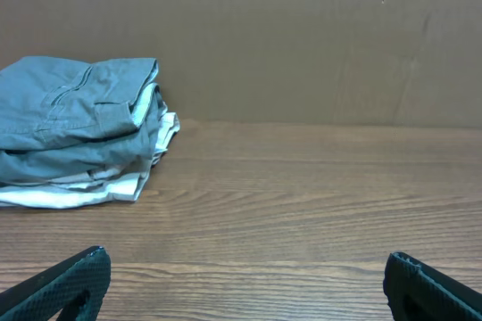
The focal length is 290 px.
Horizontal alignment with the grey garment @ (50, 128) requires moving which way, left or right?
For the grey garment @ (50, 128), it's left.
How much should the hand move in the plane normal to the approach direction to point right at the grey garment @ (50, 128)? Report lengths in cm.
Go 23.3 cm left and 4.2 cm down.
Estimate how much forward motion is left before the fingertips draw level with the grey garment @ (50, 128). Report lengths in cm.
24.9 cm more.
